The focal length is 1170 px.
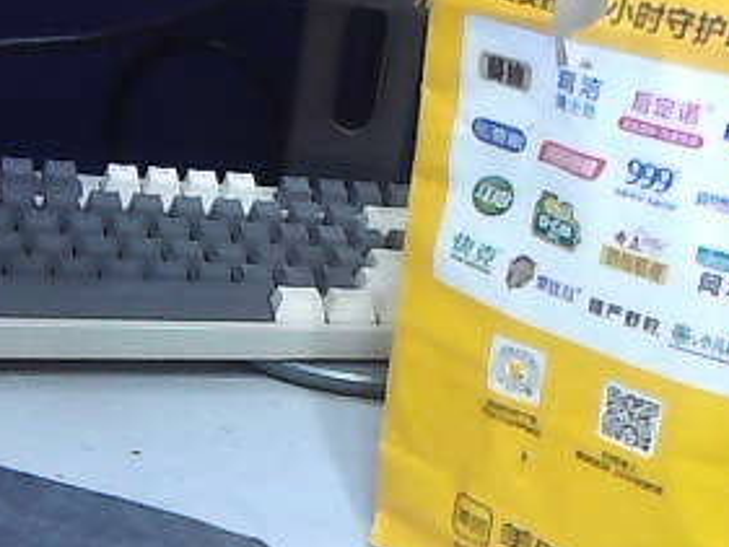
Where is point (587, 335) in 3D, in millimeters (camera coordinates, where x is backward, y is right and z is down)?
(-342, 66, 18)

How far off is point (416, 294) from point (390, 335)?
0.497 feet

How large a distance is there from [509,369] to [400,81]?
1.006ft

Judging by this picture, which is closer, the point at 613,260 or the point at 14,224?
the point at 613,260

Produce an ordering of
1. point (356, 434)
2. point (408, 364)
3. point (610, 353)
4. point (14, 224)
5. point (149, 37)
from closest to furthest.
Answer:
point (610, 353) → point (408, 364) → point (356, 434) → point (14, 224) → point (149, 37)

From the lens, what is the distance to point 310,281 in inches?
21.82

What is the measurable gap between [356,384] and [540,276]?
20.2cm

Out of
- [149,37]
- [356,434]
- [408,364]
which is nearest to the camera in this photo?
[408,364]

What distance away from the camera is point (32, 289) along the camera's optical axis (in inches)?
20.14

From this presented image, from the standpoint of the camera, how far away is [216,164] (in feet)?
2.203

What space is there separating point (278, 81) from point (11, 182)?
0.487 ft

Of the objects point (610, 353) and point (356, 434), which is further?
point (356, 434)

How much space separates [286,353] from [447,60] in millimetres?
208

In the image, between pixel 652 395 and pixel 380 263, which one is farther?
pixel 380 263

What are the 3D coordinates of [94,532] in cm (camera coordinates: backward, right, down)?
(-38.1, -8.4, 8.2)

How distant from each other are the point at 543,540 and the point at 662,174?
0.129 m

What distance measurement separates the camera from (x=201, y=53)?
643mm

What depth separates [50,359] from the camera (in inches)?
20.91

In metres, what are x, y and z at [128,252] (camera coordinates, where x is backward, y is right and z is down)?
(-0.546, -0.105, -0.009)

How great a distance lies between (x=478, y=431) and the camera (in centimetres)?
38.1

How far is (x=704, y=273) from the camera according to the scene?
316mm

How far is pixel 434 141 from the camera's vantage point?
368 millimetres

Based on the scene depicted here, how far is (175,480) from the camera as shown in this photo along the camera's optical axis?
1.503 feet
